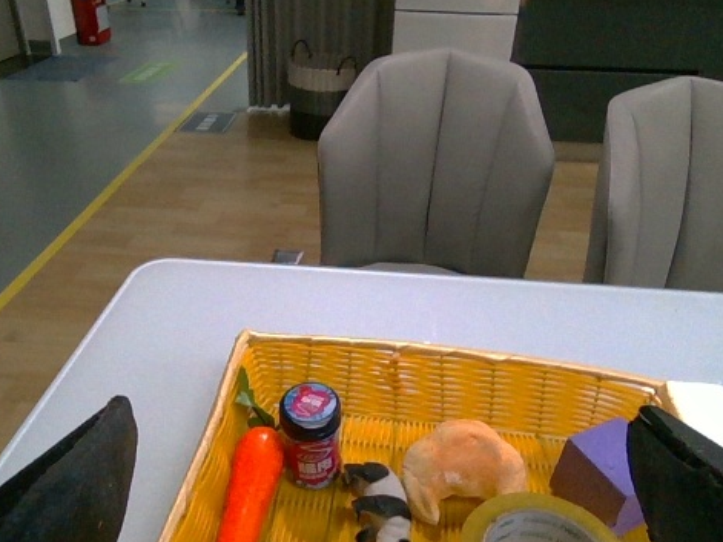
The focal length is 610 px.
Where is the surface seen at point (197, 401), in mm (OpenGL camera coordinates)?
(-164, -131, -599)

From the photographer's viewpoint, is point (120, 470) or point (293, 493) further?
point (293, 493)

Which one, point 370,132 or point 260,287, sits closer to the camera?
point 260,287

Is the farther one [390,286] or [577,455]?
[390,286]

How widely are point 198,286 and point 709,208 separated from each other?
0.82 meters

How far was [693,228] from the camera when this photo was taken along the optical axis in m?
1.04

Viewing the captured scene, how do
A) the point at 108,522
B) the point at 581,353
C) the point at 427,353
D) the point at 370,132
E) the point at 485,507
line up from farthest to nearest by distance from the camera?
the point at 370,132
the point at 581,353
the point at 427,353
the point at 485,507
the point at 108,522

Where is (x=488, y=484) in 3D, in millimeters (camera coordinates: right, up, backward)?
(96, -162, -465)

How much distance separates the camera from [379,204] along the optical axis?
1113 mm

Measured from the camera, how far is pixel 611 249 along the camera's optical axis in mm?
1003

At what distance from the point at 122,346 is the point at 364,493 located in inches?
14.10

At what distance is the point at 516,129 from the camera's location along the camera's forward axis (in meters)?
1.02

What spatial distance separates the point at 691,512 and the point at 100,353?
0.67 meters

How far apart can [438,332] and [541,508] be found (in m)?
0.31

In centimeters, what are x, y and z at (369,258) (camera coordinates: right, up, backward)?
(1.3, 2.2, -116.3)

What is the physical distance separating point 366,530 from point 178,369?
0.29 metres

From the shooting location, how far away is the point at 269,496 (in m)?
0.46

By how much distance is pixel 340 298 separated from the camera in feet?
2.56

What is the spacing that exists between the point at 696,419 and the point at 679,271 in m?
0.54

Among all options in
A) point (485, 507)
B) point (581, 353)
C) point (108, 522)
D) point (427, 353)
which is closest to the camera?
point (108, 522)

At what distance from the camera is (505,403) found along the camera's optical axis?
22.02 inches

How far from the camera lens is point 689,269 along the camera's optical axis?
106.4cm

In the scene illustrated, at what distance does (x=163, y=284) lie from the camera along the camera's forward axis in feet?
2.58
